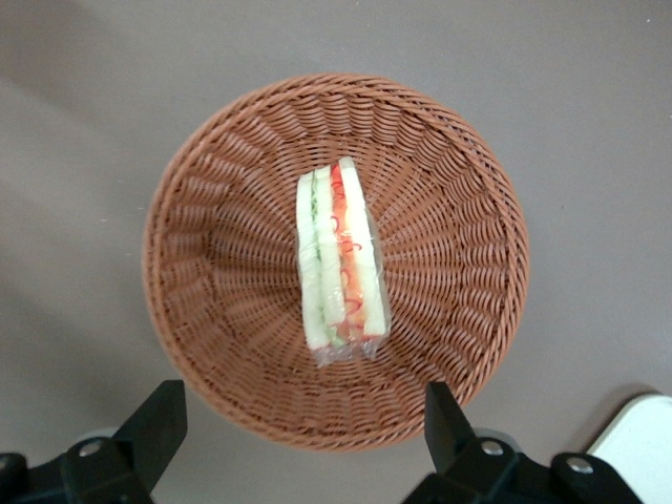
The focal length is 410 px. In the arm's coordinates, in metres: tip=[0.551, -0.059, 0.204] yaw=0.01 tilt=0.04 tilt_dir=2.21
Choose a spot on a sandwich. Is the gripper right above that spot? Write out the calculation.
Sandwich: at (338, 256)
Spot straight below the gripper: (320, 330)
Error right in the picture ≈ 0.011 m
Error up in the picture ≈ 0.040 m
Picture right, in the arm's axes = (cos(yaw), sin(yaw)) = (cos(0.01), sin(0.01)) = (1.000, 0.010)
Picture up, in the arm's axes = (-sin(yaw), cos(yaw)) = (-0.010, 1.000)
Move = error right × picture right + error up × picture up = 0.011 × (1.000, 0.010) + 0.040 × (-0.010, 1.000) = (0.011, 0.040) m
Goal = tip + move = (0.551, -0.059) + (0.011, 0.040) = (0.562, -0.019) m
Distance to move = √(0.011² + 0.040²) = 0.041 m
Lined up (within 0.02 m)? 0.041 ≥ 0.02, so no
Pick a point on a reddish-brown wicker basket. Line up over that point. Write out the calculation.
Reddish-brown wicker basket: at (210, 210)
Spot straight below the gripper: (320, 330)
Error right in the picture ≈ -0.097 m
Error up in the picture ≈ 0.069 m
Picture right, in the arm's axes = (cos(yaw), sin(yaw)) = (cos(0.01), sin(0.01)) = (1.000, 0.010)
Picture up, in the arm's axes = (-sin(yaw), cos(yaw)) = (-0.010, 1.000)
Move = error right × picture right + error up × picture up = -0.097 × (1.000, 0.010) + 0.069 × (-0.010, 1.000) = (-0.098, 0.068) m
Goal = tip + move = (0.551, -0.059) + (-0.098, 0.068) = (0.453, 0.009) m
Distance to move = √((-0.098)² + 0.068²) = 0.119 m
Lined up before the move (within 0.02 m)? 0.119 ≥ 0.02, so no
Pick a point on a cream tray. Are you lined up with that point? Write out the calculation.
Cream tray: at (643, 440)
Spot straight below the gripper: (320, 330)
Error right in the picture ≈ 0.292 m
Error up in the picture ≈ -0.151 m
Picture right, in the arm's axes = (cos(yaw), sin(yaw)) = (cos(0.01), sin(0.01)) = (1.000, 0.010)
Picture up, in the arm's axes = (-sin(yaw), cos(yaw)) = (-0.010, 1.000)
Move = error right × picture right + error up × picture up = 0.292 × (1.000, 0.010) + (-0.151) × (-0.010, 1.000) = (0.294, -0.148) m
Goal = tip + move = (0.551, -0.059) + (0.294, -0.148) = (0.845, -0.207) m
Distance to move = √(0.294² + (-0.148)²) = 0.329 m
Lined up (within 0.02 m)? 0.329 ≥ 0.02, so no
